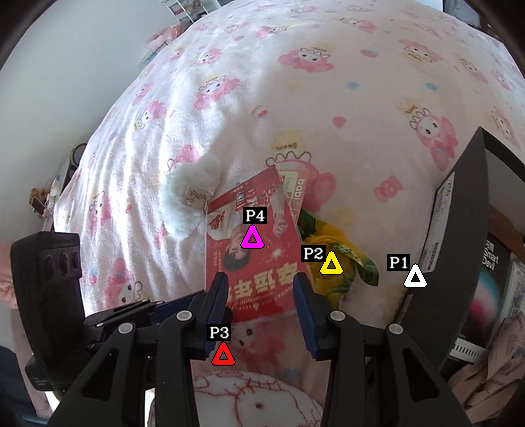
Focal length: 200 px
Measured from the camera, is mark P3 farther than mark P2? yes
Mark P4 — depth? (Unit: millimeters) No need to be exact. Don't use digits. one hundred sixty-six millimetres
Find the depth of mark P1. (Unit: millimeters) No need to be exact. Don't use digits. one hundred forty-seven millimetres
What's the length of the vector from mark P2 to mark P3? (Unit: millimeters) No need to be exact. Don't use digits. one hundred forty-five millimetres
